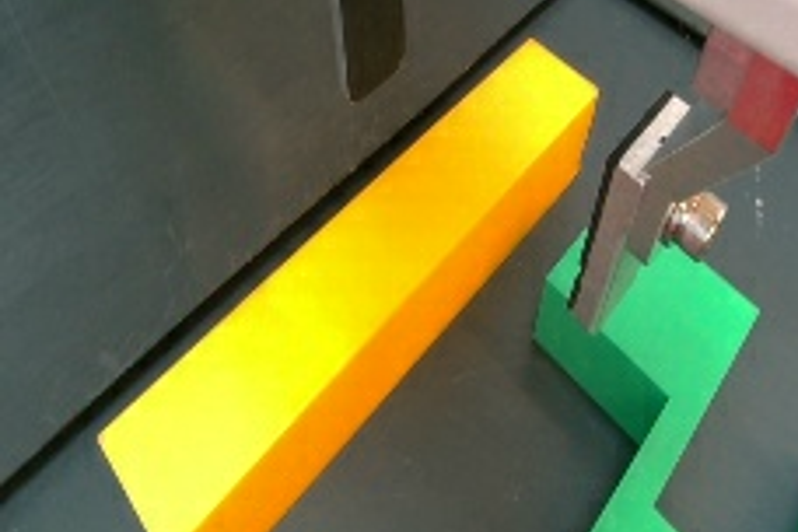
What's the minimum gripper opening that fits around the long yellow-orange rectangular bar located at <229, 439> (mm)? Use a full sentence.
Answer:
The real-world width of the long yellow-orange rectangular bar located at <229, 439> is close to 54 mm.
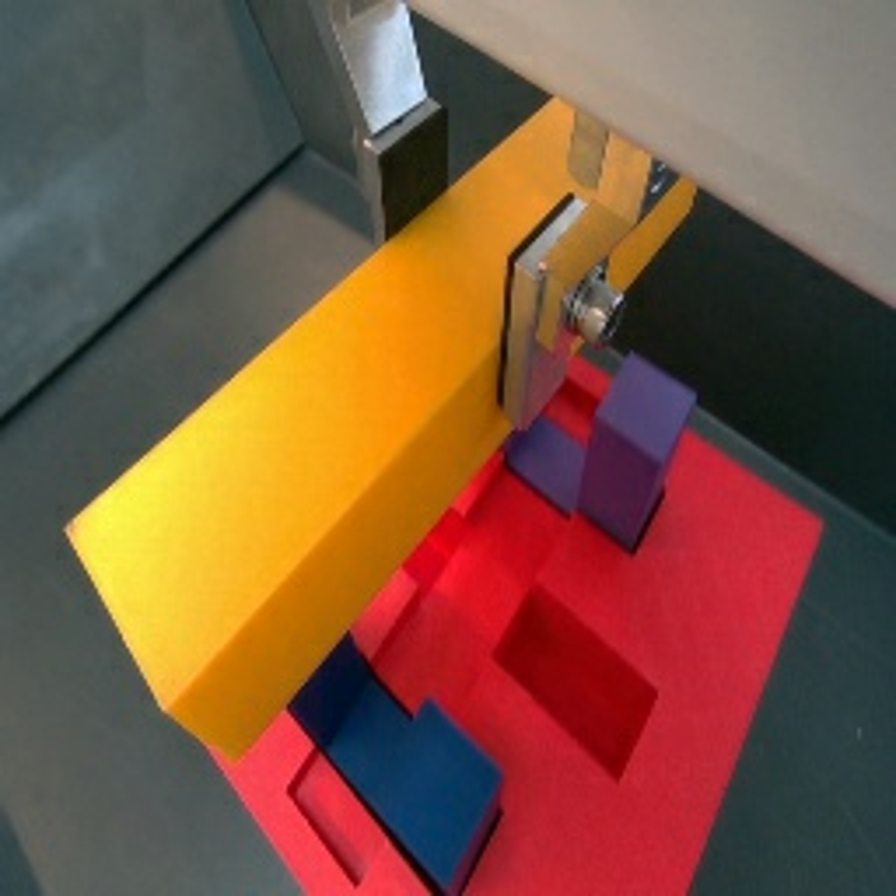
What's the minimum gripper opening that fits around the purple block located at <635, 435> (mm)? Use a full sentence.
Answer:
The real-world width of the purple block located at <635, 435> is close to 31 mm.
